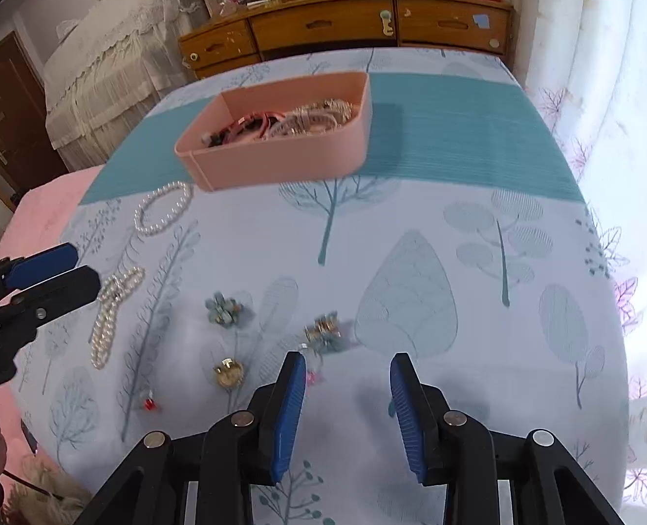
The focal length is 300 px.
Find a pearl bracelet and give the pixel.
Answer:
[163,208]

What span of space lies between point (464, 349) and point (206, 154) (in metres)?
0.240

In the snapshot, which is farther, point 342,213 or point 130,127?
point 130,127

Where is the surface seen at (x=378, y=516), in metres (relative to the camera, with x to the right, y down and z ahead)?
(0.026, 0.128, 0.109)

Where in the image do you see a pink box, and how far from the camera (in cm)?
[280,140], 21.0 cm

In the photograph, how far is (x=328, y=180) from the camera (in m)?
0.240

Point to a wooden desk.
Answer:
(349,28)

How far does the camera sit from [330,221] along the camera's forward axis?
0.216 m

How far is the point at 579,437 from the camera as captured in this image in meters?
0.099

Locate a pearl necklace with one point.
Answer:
(112, 311)

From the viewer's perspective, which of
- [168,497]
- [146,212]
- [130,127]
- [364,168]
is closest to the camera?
[168,497]

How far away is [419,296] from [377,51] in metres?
0.448

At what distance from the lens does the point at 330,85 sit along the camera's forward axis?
0.922 ft

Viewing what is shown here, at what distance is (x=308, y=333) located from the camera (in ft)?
0.562

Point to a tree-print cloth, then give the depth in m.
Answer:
(432, 267), 0.179 m

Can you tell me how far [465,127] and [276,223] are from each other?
20.5cm

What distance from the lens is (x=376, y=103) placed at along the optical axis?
0.300 meters

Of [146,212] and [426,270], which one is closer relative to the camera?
[426,270]

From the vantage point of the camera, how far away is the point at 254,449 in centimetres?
6.5

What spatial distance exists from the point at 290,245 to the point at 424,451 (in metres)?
0.170

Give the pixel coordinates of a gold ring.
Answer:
(229, 373)

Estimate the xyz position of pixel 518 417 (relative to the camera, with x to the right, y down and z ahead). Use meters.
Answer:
(0.103, 0.081, 0.119)

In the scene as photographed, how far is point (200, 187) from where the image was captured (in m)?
0.270
